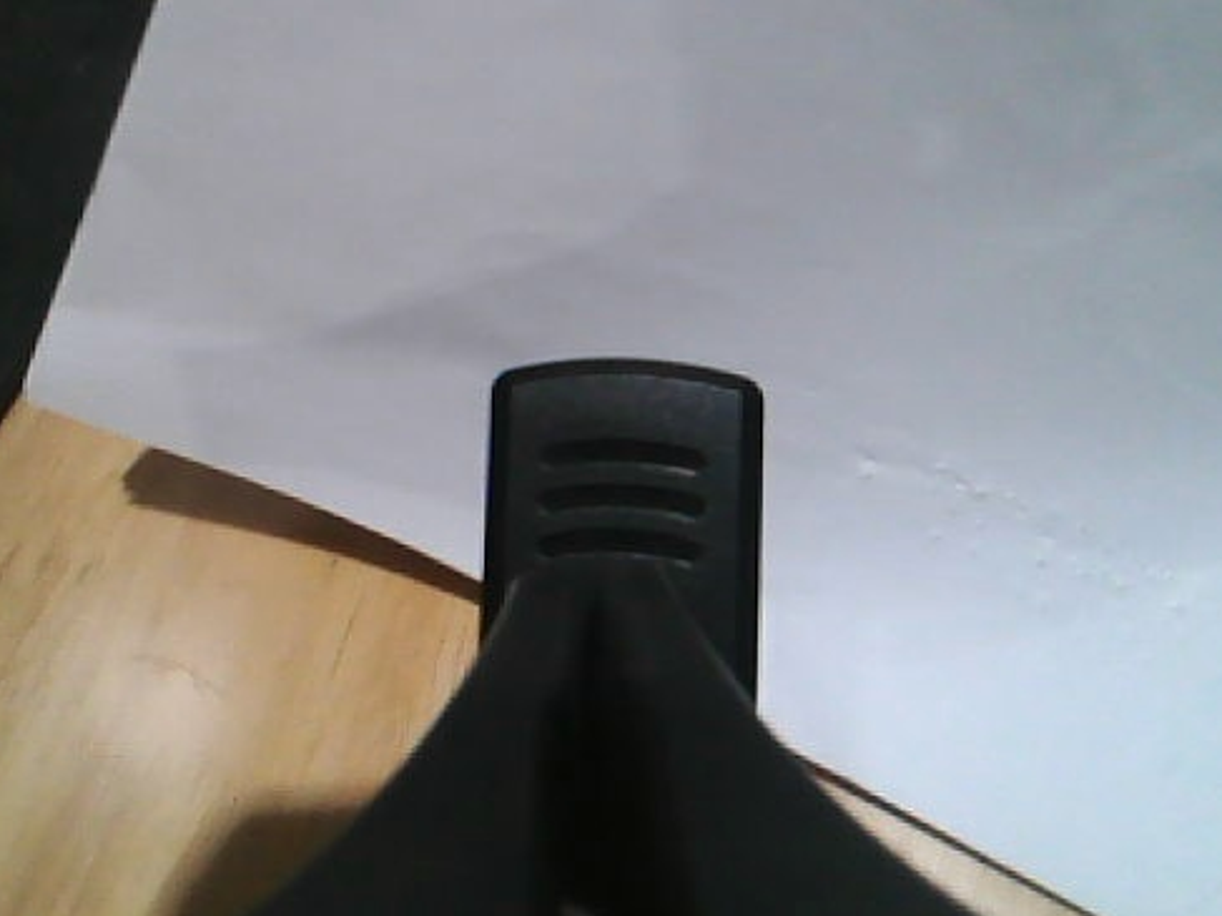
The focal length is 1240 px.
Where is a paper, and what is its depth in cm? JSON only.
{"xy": [816, 171], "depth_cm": 25.6}
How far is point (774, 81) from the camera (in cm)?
27.2
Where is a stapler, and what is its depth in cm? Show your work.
Pixel: (628, 483)
Opposite edges: (486, 521), (759, 531)
Size in the image = sqrt((759 - 486)^2 + (531 - 521)^2) = 273 px
Physical size: about 2.9 cm
Depth = focal length * physical size / size in the image = 1240 * 2.9 / 273 = 13.2 cm
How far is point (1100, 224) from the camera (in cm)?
25.9
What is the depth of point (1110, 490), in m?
0.232
